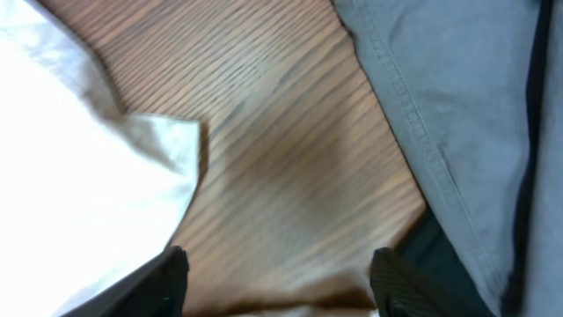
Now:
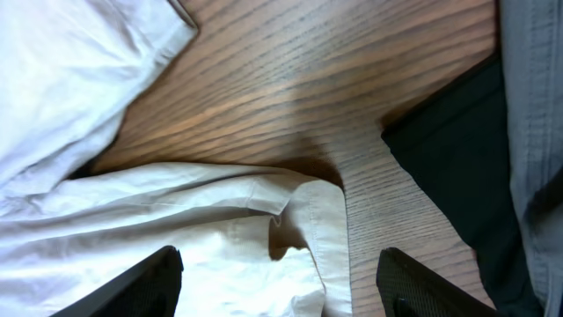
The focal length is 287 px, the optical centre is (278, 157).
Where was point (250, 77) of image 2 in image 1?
[252, 272]
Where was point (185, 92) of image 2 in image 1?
[197, 299]
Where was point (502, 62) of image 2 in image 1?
[435, 215]
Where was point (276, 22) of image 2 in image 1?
[263, 227]
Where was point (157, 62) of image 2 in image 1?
hidden
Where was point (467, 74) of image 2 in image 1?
[415, 225]
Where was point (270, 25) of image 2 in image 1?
[259, 231]
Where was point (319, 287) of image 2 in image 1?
out of view
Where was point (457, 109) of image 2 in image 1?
[420, 254]
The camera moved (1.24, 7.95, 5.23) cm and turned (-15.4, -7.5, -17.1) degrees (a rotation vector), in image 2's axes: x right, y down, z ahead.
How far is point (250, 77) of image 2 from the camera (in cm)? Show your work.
In image 1: (252, 272)
Lens distortion: small
With the camera's turn undone = (252, 272) rotated by (15.4, 7.5, 17.1) degrees = (270, 184)
Parallax in y = 184 − 77 = 107 px
Pixels from centre = 184 − 157 = 27 px
Depth = (focal length × move down − pixels from centre × move ahead) / parallax = (287 × 7.95 − 27 × 5.23) / 107 = (2281.65 − 141.21) / 107 = 2140.44 / 107 = 20.0 cm
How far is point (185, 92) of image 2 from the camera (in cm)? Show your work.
In image 1: (197, 299)
Lens distortion: small
With the camera's turn undone = (197, 299) rotated by (15.4, 7.5, 17.1) degrees = (218, 190)
Parallax in y = 190 − 92 = 98 px
Pixels from centre = 190 − 157 = 33 px
Depth = (focal length × move down − pixels from centre × move ahead) / parallax = (287 × 7.95 − 33 × 5.23) / 98 = (2281.65 − 172.59) / 98 = 2109.06 / 98 = 21.5 cm
